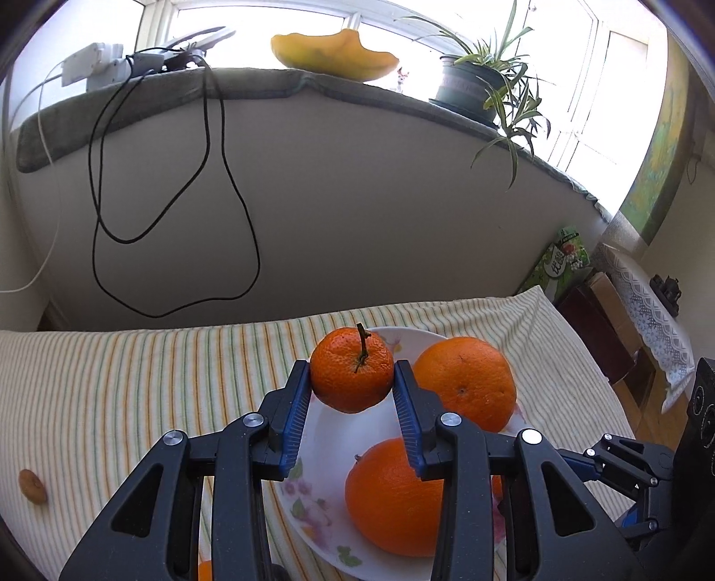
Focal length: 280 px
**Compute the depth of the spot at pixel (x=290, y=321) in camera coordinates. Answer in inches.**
It's 8.8 in away.

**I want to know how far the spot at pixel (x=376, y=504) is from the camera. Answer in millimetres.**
It's 94 mm away.

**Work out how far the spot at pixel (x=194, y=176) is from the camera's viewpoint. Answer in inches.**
Somewhere near 8.9 in.

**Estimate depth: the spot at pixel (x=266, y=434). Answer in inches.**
I'd say 2.9 in.

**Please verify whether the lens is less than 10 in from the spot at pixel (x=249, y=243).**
No

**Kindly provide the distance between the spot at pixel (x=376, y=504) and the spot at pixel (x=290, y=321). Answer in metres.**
My estimate is 0.160 m.

